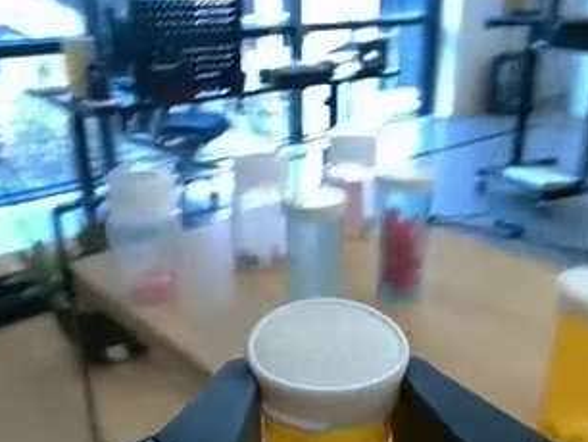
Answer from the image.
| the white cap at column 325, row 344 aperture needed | 2.4cm |
